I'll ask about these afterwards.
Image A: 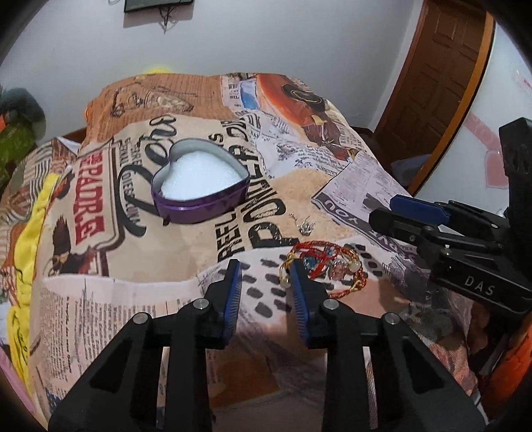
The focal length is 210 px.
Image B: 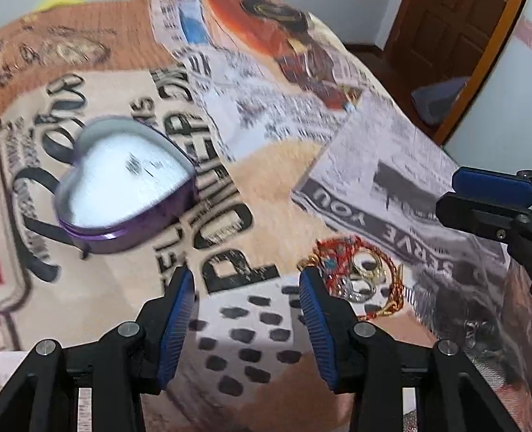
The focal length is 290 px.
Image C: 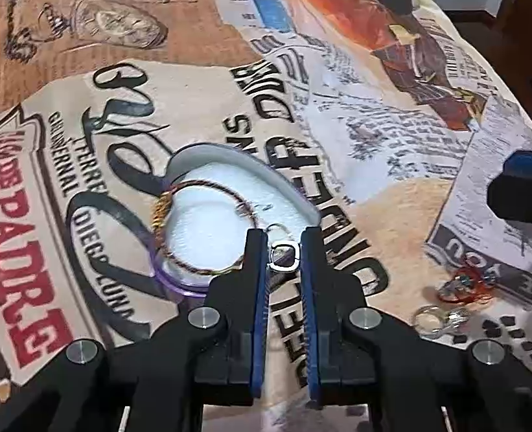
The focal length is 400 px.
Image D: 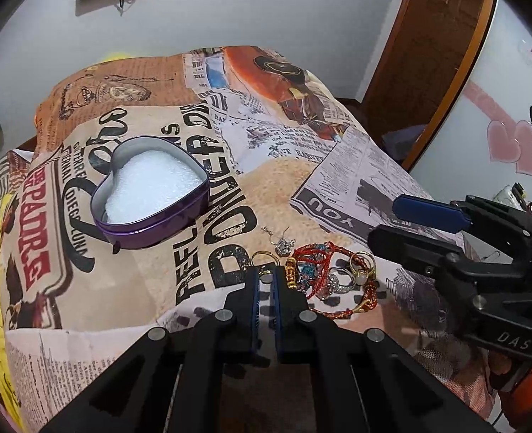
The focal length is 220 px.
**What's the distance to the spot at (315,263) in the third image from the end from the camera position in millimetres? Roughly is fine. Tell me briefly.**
Looks like 167 mm.

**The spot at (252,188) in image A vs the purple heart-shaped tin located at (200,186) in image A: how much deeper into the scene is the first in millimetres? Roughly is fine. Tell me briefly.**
47 mm, approximately.

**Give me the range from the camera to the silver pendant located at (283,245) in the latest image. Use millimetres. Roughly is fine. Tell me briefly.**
144 mm from the camera.

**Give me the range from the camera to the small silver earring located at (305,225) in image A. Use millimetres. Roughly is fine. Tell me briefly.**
180 mm, roughly.

